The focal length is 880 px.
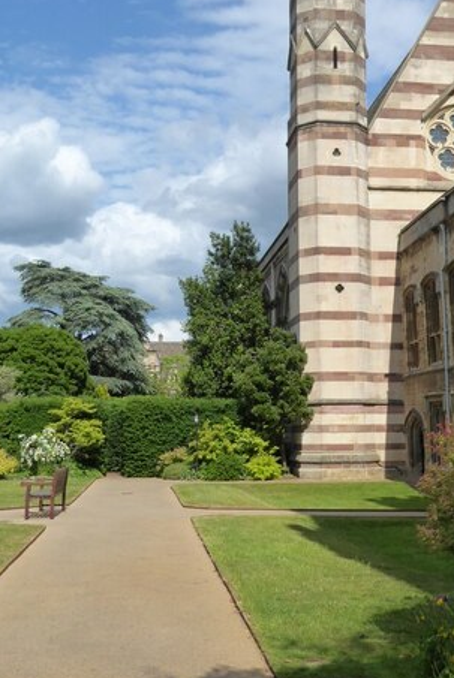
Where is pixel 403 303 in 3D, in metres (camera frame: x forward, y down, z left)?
(32.25, -1.34, -6.55)

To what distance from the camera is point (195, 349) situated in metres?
38.1

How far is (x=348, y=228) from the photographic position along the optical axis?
31993mm

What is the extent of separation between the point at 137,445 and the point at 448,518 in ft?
87.9

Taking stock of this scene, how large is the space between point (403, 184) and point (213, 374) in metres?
11.1

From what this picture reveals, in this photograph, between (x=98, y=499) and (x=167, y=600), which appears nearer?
(x=167, y=600)

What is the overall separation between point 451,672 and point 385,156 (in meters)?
28.3

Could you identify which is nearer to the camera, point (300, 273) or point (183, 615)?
point (183, 615)

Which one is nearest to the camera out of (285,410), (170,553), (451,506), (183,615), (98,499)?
(451,506)

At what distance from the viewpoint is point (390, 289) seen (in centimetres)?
3252

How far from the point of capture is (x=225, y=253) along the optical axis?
134ft

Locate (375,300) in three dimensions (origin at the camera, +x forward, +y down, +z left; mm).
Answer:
(32423, -1460, -5520)

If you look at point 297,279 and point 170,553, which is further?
point 297,279

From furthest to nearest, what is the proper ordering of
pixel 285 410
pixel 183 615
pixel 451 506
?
pixel 285 410, pixel 183 615, pixel 451 506

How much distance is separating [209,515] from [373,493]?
7.90 metres

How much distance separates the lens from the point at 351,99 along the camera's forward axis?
107 ft

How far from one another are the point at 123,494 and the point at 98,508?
380cm

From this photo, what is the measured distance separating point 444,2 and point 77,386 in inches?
1059

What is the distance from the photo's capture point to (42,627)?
9.54m

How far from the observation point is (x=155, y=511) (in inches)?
827

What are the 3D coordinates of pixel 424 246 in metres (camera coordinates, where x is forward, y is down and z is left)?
(29.53, -3.17, -6.73)

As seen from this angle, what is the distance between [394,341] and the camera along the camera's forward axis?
107 feet

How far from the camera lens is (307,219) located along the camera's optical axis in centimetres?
3207
